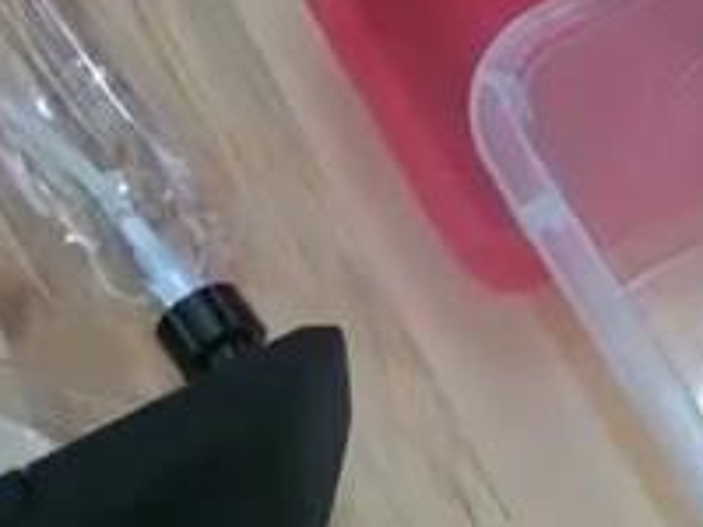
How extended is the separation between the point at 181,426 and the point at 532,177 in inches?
7.85

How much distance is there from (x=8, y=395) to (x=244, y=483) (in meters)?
0.354

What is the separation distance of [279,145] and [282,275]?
0.192 ft

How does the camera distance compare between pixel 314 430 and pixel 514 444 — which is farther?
pixel 514 444

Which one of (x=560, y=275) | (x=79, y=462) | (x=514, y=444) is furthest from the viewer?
(x=514, y=444)

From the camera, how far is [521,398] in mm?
413

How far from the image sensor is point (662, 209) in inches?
16.04

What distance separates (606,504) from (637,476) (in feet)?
0.048

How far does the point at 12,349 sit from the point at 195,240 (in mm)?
109

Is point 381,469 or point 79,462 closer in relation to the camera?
point 79,462

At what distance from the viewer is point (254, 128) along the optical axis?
19.20 inches

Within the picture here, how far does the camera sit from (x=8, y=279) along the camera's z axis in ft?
1.587

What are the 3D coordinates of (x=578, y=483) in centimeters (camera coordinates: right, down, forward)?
(7.9, 7.7, 39.6)

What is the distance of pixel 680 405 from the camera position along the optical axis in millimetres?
261

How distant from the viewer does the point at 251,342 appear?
39.4 cm

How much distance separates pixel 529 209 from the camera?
0.906 feet

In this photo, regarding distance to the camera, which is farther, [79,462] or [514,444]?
[514,444]

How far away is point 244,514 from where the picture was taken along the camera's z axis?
0.091 m

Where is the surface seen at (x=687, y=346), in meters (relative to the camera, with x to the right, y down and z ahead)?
(0.122, 0.031, 0.408)

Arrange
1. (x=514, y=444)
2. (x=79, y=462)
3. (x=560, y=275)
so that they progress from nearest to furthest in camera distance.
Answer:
(x=79, y=462)
(x=560, y=275)
(x=514, y=444)

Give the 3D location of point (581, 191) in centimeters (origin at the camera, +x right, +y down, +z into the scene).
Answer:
(7.4, -2.3, 36.4)

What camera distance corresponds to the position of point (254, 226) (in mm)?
469

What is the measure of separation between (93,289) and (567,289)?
25.1 cm
